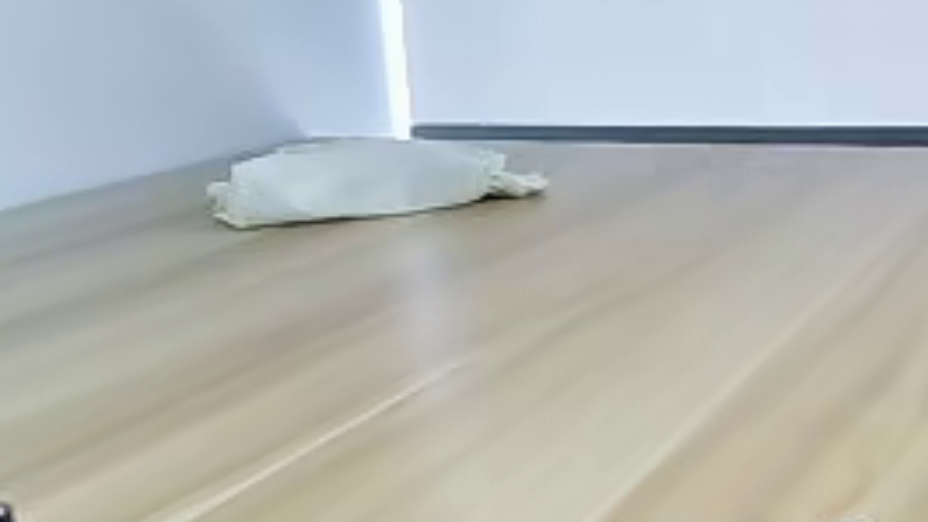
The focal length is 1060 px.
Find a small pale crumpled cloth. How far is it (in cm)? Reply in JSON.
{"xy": [362, 187], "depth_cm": 71.7}
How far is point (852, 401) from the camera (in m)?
0.401
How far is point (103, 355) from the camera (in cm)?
49.8
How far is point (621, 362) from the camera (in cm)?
44.9
